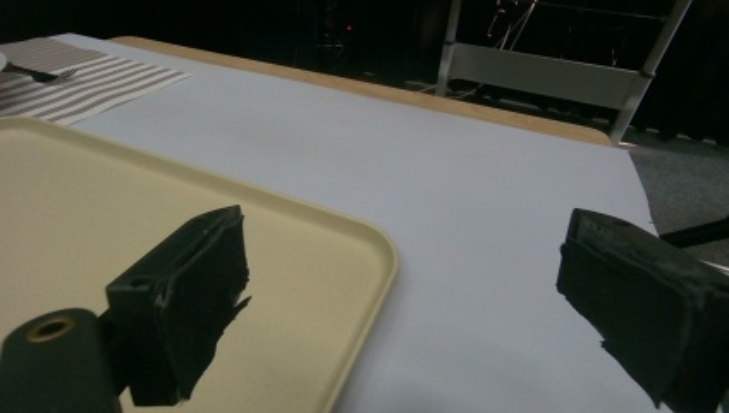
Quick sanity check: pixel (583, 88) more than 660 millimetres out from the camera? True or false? True.
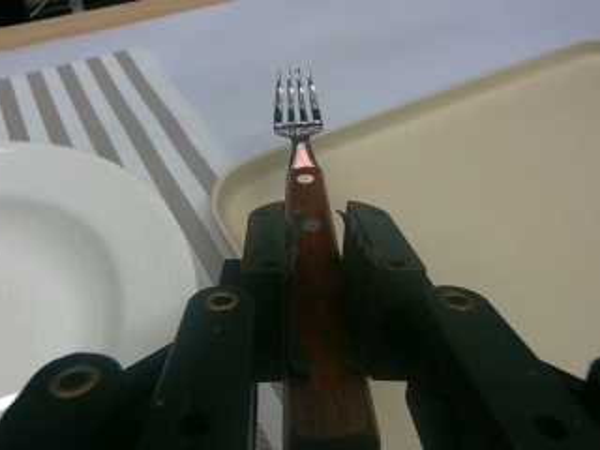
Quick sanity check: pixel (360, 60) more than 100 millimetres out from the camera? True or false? True.
